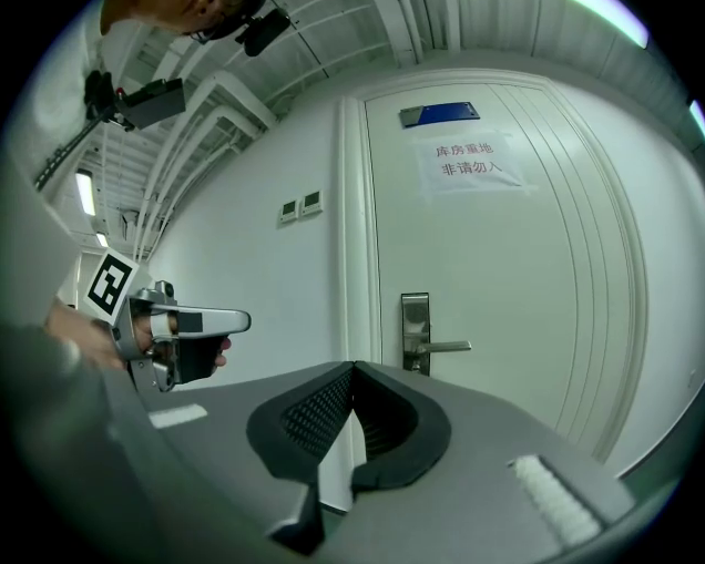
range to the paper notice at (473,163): 369 mm
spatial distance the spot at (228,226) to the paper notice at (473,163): 1205 mm
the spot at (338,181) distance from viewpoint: 545 mm
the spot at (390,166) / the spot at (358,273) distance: 367 mm
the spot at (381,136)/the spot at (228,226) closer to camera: the spot at (381,136)
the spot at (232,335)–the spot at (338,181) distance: 884 mm
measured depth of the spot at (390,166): 476 mm
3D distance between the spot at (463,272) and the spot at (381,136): 551 mm
